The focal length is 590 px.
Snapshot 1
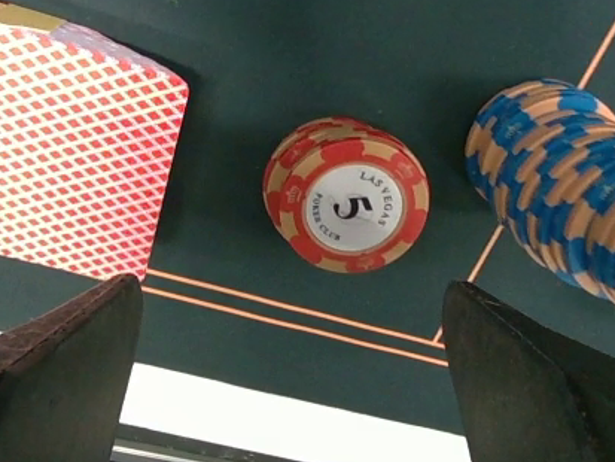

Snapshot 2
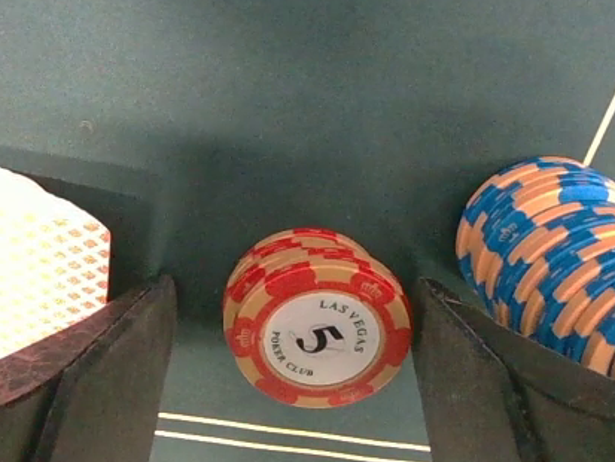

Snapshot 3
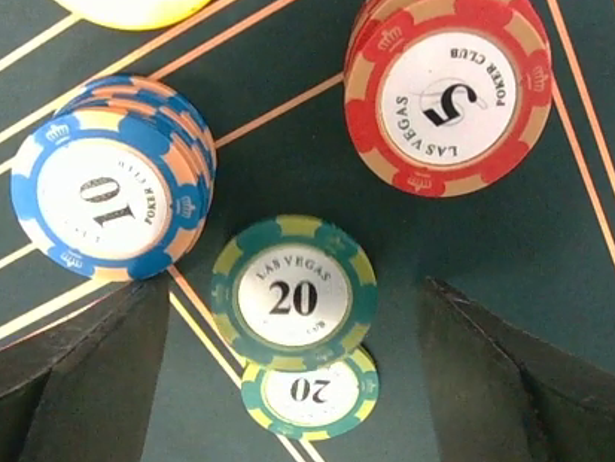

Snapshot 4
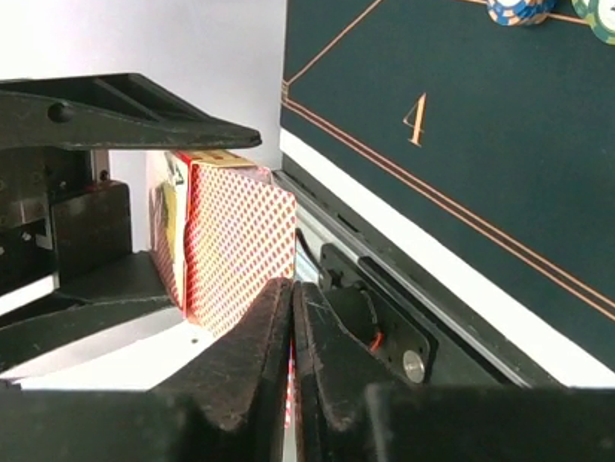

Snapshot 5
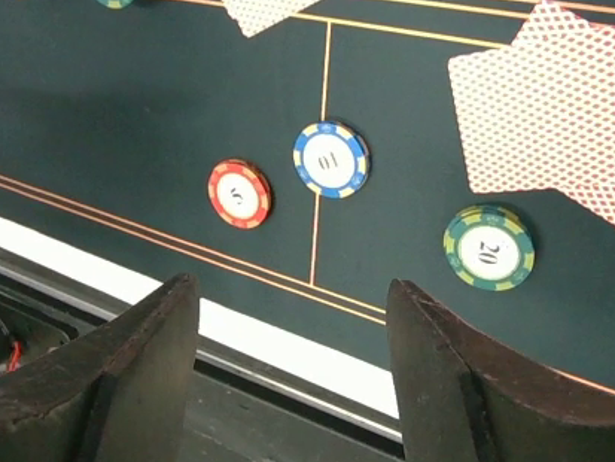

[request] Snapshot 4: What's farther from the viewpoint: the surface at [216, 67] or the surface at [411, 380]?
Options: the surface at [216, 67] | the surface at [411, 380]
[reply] the surface at [216, 67]
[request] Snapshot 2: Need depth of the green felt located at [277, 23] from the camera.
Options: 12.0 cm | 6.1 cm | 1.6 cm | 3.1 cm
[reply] 12.0 cm
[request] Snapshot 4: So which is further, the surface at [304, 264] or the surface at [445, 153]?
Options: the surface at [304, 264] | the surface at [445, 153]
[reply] the surface at [304, 264]
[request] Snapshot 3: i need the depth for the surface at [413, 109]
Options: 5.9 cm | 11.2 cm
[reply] 11.2 cm
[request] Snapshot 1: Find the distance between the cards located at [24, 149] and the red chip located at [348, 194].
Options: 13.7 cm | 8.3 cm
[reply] 8.3 cm
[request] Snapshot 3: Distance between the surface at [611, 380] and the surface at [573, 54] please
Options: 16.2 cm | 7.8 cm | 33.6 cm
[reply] 7.8 cm
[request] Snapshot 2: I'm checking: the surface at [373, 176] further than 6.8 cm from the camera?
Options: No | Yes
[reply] Yes
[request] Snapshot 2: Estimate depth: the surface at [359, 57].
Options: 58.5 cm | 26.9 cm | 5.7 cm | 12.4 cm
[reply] 12.4 cm
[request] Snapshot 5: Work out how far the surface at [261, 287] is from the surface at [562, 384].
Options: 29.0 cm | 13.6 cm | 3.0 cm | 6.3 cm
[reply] 29.0 cm
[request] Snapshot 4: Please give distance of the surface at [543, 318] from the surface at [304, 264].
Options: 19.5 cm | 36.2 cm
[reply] 36.2 cm
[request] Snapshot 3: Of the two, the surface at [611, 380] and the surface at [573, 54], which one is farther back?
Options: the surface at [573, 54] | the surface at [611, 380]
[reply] the surface at [573, 54]
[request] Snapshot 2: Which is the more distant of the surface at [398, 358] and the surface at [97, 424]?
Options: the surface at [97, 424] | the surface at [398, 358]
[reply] the surface at [398, 358]
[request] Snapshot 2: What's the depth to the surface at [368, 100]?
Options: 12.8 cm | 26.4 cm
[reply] 12.8 cm
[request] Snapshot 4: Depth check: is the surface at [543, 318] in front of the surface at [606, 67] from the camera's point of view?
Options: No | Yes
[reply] No
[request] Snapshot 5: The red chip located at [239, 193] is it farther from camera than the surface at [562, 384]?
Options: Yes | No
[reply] Yes
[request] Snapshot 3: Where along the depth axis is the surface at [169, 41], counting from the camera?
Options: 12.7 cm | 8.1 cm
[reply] 12.7 cm
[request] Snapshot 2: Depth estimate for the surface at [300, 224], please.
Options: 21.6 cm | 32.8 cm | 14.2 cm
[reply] 14.2 cm
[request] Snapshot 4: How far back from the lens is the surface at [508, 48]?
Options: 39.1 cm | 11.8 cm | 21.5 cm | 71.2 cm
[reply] 39.1 cm
